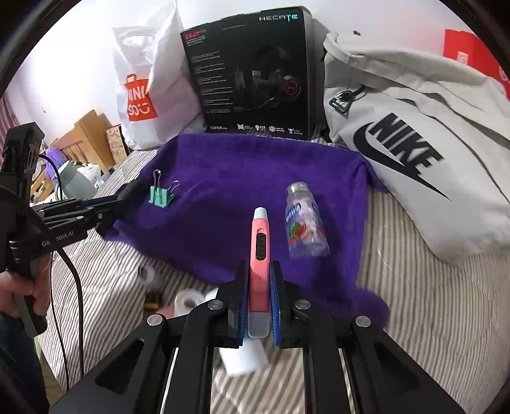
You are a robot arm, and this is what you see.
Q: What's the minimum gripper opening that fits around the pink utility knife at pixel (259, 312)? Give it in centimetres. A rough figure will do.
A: 1 cm.
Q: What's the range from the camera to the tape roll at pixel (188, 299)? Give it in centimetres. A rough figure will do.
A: 15 cm.
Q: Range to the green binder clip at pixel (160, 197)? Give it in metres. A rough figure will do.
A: 0.26 m.
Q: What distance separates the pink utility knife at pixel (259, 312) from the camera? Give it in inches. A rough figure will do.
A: 4 in.
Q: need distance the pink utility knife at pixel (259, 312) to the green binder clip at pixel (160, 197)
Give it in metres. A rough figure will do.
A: 0.23 m.
